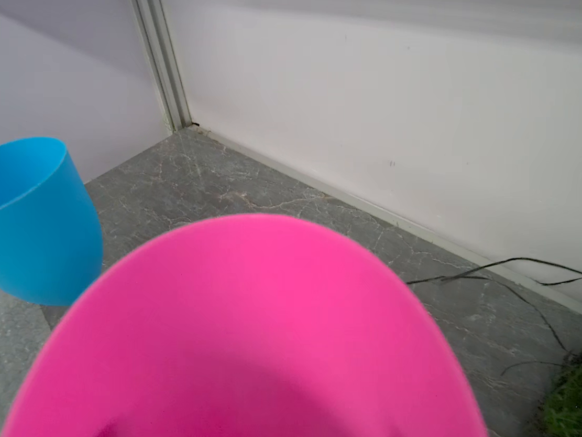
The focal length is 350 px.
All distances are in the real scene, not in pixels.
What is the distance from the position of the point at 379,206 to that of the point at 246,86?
8.97 inches

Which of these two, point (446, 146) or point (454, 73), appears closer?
point (454, 73)

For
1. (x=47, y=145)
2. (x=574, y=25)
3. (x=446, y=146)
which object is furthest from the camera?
(x=446, y=146)

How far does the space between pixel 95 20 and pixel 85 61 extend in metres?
0.05

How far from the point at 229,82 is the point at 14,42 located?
0.877ft

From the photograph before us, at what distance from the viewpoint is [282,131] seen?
18.62 inches

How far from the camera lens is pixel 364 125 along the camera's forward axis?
386mm

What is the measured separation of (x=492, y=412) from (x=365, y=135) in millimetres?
255

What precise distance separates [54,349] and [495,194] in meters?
0.35

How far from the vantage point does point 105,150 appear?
1.714 ft

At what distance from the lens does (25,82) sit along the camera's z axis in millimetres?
424

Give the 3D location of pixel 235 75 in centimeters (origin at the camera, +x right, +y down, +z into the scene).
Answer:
(-7.7, -17.8, 48.2)

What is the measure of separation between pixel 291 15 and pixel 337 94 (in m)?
0.09

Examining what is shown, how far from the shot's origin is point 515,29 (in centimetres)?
27.3

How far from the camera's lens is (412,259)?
344mm

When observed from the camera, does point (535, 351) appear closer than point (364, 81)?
Yes

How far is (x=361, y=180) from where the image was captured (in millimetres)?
422

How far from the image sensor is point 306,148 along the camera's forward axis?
0.46m

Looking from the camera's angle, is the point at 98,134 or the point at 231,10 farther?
the point at 98,134

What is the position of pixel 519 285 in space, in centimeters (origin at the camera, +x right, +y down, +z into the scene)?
(18.7, 5.3, 31.6)

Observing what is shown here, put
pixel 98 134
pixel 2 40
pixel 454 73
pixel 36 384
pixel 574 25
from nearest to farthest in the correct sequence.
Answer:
pixel 36 384, pixel 574 25, pixel 454 73, pixel 2 40, pixel 98 134

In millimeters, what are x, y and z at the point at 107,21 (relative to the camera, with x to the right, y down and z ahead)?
(-253, -251, 472)

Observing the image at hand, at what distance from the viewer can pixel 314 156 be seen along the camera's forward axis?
1.486 feet
